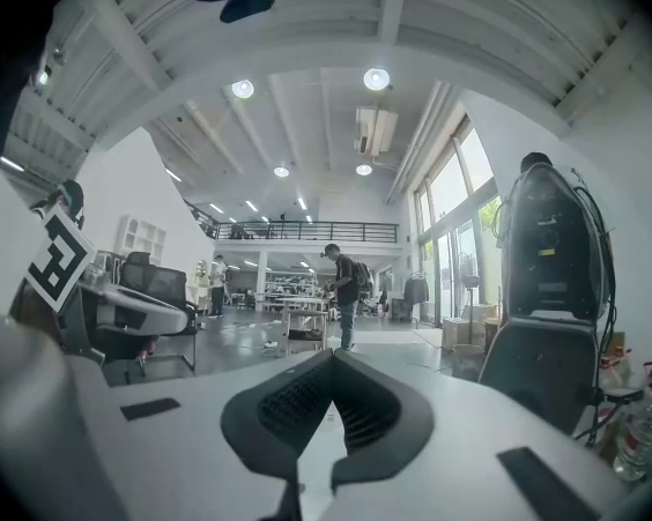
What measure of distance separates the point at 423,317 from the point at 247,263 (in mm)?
6259

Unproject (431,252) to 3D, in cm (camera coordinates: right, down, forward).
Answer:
(286.3, -23.0, 424.3)

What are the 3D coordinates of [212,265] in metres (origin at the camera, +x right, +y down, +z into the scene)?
(-3.622, 0.135, 5.042)

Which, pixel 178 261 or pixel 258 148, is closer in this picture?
pixel 178 261

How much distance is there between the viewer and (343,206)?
638.0cm

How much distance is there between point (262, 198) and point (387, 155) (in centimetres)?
481.7

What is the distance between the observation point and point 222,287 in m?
4.326

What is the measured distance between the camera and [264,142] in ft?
16.848

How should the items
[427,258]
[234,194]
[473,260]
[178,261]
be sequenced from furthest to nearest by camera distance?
[234,194], [427,258], [178,261], [473,260]

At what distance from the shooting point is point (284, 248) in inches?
245.95

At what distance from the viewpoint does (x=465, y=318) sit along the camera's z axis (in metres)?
2.101

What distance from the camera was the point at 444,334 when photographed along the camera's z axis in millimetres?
2247

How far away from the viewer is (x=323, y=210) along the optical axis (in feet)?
21.231

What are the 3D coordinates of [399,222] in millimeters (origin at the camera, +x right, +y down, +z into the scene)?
(2650, -1399, 5919)

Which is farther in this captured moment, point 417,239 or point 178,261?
point 417,239

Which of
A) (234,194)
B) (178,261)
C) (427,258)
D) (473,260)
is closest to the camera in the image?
(473,260)

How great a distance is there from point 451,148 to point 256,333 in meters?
5.801

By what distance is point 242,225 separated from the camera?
667.4 centimetres

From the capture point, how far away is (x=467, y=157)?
8.507ft

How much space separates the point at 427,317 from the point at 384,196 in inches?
177.91

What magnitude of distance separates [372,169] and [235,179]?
17.332 ft

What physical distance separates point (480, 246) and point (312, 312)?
3.025 meters

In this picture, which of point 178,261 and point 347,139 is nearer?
point 178,261
